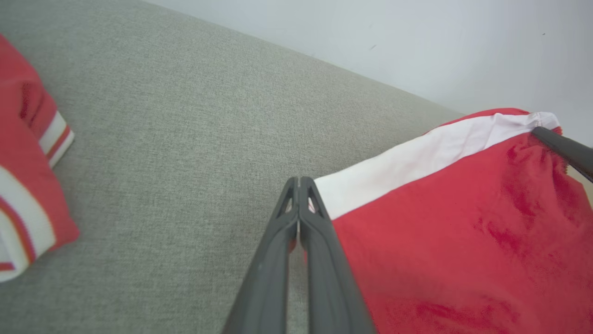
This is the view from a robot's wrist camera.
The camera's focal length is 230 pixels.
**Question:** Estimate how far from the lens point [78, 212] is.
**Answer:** It's roughly 0.111 meters from the lens.

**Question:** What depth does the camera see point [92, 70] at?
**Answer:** The camera is 0.161 meters from point [92, 70].

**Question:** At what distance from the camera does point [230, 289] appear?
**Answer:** 0.120 meters from the camera.

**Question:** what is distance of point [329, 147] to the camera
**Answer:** It's roughly 0.205 meters from the lens.

